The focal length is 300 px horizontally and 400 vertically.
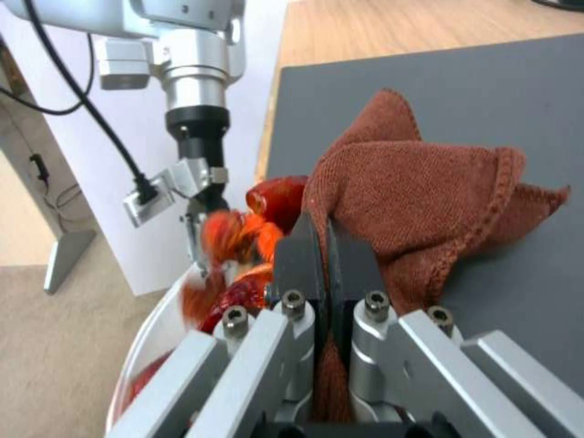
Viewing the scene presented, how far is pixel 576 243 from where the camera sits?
0.571 ft

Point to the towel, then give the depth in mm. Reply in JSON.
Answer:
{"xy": [426, 188], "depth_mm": 136}

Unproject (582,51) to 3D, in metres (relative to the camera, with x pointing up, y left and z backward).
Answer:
(0.144, -0.332, -0.338)

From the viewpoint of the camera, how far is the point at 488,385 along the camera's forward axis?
6.1cm

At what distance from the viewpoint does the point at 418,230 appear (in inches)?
5.29

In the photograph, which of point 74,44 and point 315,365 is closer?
point 315,365

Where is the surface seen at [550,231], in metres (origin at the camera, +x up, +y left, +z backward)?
(-0.006, -0.160, -0.181)

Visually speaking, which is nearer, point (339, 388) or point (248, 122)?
point (339, 388)

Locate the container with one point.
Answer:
(149, 332)

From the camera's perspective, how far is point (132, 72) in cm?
28.5

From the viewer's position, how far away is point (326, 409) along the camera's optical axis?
97 millimetres

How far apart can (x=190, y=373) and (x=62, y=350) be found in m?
1.403

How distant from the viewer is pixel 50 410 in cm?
97.8

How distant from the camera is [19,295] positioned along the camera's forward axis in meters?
1.363

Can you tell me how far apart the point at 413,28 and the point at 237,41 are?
0.992 ft

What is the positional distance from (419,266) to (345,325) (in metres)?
0.059

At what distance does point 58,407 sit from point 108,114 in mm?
752

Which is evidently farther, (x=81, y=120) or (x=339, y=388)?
(x=81, y=120)

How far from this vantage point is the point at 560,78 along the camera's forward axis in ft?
0.999
